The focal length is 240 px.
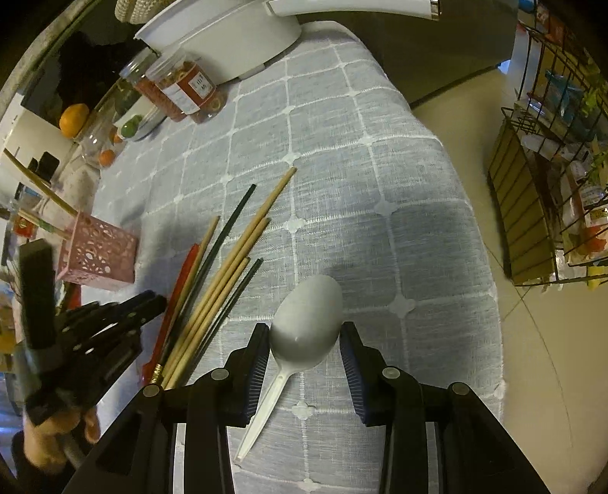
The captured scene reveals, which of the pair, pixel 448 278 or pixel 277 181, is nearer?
pixel 448 278

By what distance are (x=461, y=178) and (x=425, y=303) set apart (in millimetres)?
467

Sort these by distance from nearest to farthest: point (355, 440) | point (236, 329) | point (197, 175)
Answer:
point (355, 440) → point (236, 329) → point (197, 175)

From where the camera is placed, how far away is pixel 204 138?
0.27 m

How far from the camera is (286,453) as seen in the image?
128 millimetres

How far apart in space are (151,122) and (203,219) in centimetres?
28.1

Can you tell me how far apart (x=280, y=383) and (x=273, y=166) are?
0.18 metres

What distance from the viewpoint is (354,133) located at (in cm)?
19.3

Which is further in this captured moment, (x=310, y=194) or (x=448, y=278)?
(x=310, y=194)

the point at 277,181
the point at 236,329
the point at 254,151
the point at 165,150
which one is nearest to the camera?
the point at 236,329

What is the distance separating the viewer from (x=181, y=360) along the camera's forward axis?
17.8 centimetres

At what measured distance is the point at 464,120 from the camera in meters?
0.48

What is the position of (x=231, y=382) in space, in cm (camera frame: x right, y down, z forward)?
(-2.6, 4.7, 7.0)

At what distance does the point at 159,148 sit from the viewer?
30.9cm

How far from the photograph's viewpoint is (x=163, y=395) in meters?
0.06

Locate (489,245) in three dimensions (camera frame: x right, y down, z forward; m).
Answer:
(0.389, -0.014, 0.389)

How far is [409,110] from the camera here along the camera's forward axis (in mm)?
185

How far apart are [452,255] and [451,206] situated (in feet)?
0.12

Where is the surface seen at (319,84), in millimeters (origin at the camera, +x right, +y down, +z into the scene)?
(17, -191, 229)

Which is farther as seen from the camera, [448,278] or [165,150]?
[165,150]

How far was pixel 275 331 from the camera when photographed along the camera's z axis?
0.360 feet

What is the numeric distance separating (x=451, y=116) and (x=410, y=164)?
0.56 meters

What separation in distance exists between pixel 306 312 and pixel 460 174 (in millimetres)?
539
